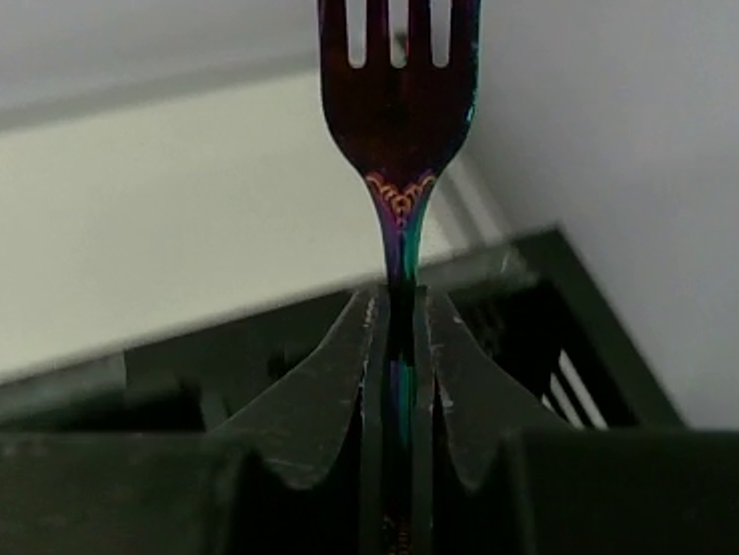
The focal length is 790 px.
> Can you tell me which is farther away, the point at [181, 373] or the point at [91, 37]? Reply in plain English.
That's the point at [91, 37].
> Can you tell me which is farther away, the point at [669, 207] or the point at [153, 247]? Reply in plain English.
That's the point at [153, 247].
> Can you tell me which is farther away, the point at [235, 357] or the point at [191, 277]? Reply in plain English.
That's the point at [191, 277].
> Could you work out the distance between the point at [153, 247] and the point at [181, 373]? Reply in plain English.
About 0.191 metres apart.
